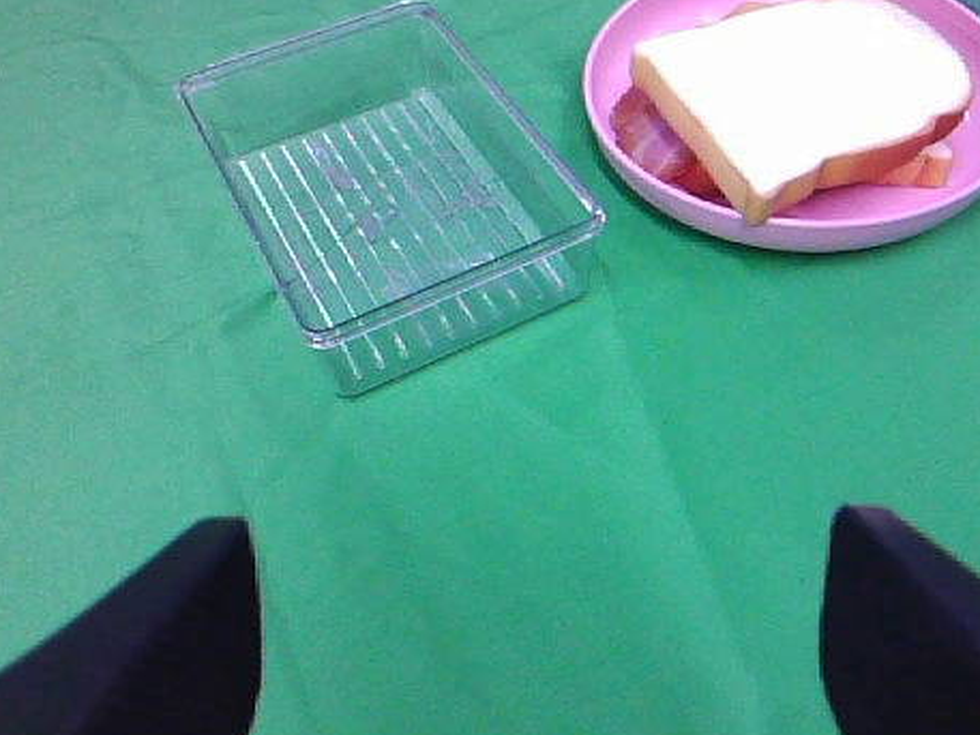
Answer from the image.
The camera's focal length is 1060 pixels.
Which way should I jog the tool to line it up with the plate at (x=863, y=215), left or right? I'd say right.
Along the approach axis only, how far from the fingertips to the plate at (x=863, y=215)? 0.366 m ahead.
